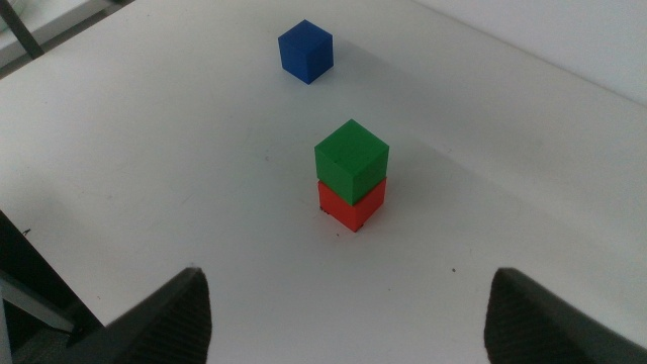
measured fingertip distance to the green cube near (352, 160): 0.282 m
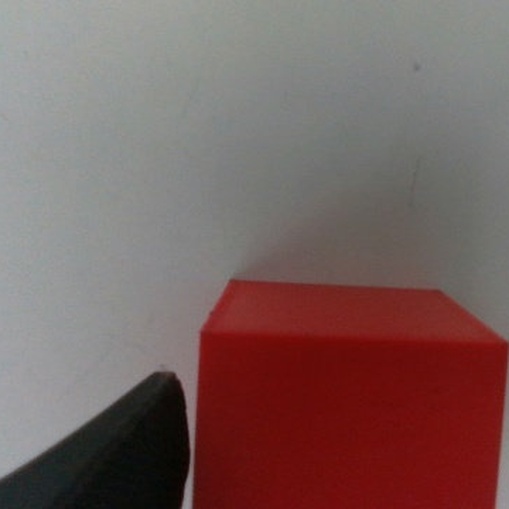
measured fingertip distance to the red cube: 0.023 m
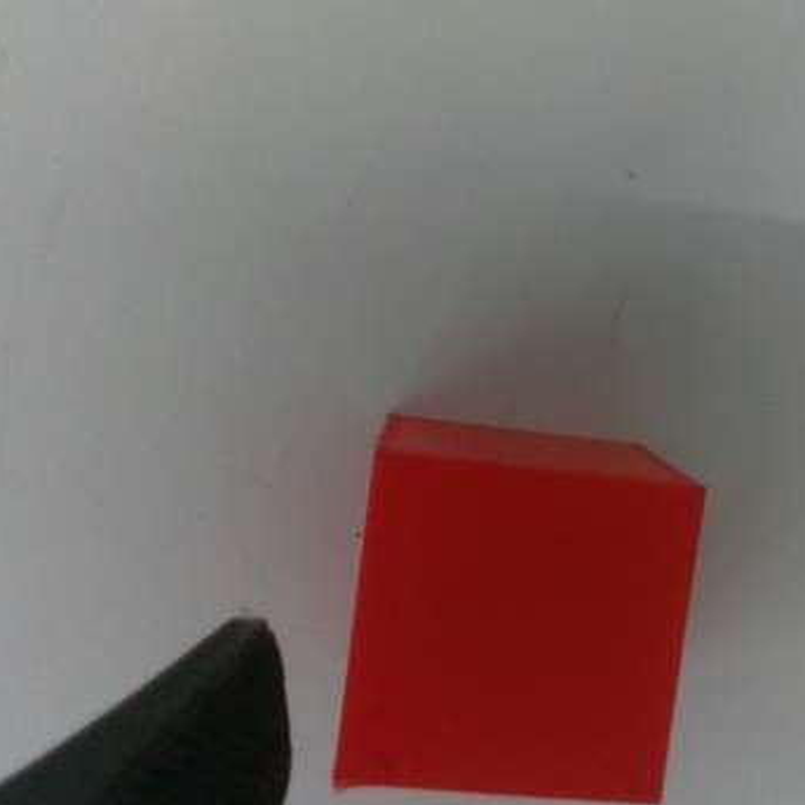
measured fingertip distance to the red cube: 0.033 m
